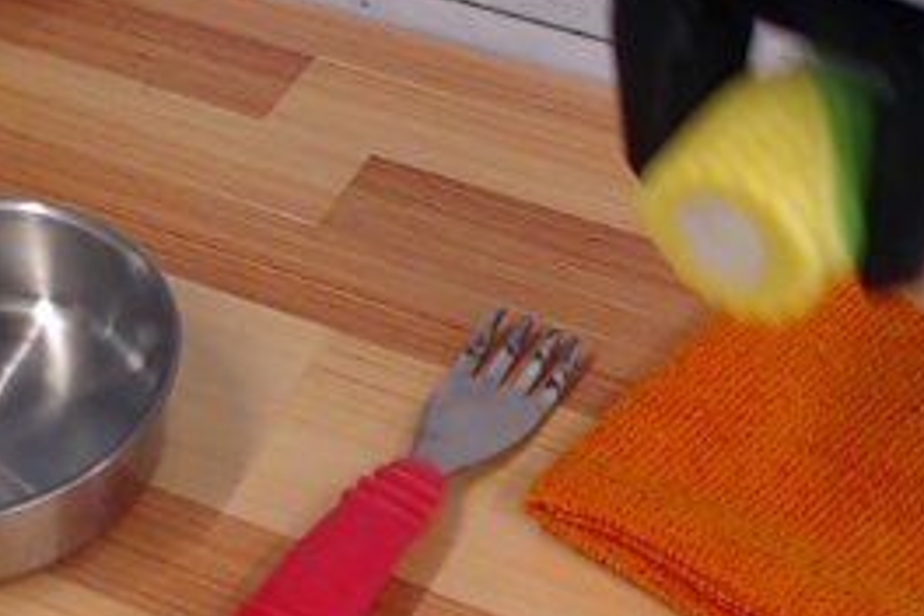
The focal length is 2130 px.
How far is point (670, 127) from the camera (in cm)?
38.7
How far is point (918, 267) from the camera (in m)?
0.37
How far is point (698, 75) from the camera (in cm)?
38.6
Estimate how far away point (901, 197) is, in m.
0.36
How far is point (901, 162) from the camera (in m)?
0.35
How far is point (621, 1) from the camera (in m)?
0.38
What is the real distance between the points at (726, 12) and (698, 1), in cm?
0.8
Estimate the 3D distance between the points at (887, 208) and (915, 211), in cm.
0.5
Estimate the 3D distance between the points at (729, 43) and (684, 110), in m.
0.02
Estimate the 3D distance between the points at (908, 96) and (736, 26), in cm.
5.2
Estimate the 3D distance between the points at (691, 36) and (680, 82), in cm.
0.9
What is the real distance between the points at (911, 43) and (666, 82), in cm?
4.6
